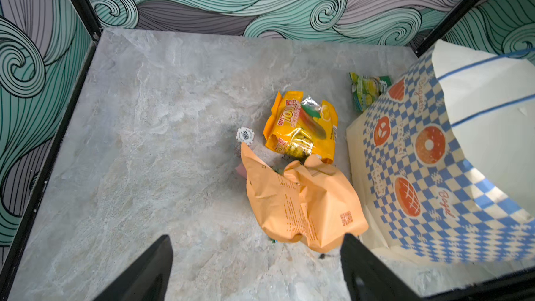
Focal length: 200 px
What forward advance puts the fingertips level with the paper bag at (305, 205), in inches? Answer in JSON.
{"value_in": 8.3}
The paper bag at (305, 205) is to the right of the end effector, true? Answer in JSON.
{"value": true}
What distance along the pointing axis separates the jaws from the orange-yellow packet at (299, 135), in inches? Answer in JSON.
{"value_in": 12.6}
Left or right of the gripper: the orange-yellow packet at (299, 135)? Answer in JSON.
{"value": "right"}
